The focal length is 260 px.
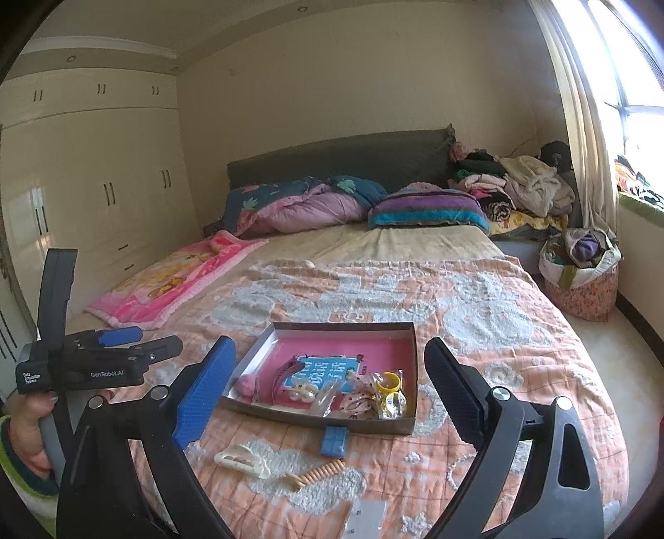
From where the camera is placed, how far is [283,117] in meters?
2.174

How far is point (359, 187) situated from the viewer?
141.9 cm

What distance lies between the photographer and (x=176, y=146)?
2.390 metres

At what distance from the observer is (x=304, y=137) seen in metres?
2.210

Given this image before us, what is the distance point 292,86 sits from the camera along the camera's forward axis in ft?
6.667

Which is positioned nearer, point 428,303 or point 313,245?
point 428,303

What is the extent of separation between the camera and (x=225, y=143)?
238.5cm

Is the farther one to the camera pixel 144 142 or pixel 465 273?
pixel 144 142

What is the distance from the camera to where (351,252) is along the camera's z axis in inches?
40.43

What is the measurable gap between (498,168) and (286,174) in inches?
70.96

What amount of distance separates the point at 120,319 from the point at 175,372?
1.713 ft

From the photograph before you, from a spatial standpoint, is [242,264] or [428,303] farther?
[242,264]

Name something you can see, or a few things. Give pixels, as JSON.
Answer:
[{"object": "yellow ring", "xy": [390, 382]}]

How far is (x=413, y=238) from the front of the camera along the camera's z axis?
3.512ft

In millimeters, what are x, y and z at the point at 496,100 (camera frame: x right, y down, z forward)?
(1504, -1552, 1540)

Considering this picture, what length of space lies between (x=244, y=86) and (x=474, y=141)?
93.86 inches

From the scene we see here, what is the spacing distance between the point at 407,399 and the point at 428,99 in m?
2.377

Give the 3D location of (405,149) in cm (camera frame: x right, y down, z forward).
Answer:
(62.2, -101.9, 188.7)
